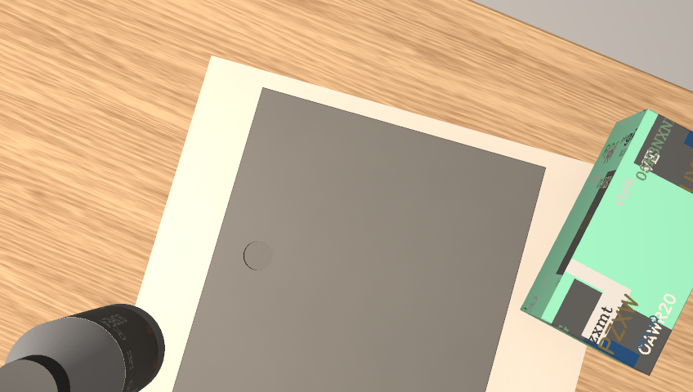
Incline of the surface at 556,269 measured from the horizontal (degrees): 90 degrees
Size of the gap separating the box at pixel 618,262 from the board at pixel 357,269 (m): 0.010 m
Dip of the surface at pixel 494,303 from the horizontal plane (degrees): 0 degrees
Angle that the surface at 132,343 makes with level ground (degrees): 90 degrees
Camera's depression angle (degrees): 86 degrees
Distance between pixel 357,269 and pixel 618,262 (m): 0.141 m
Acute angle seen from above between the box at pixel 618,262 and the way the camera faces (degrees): 29 degrees
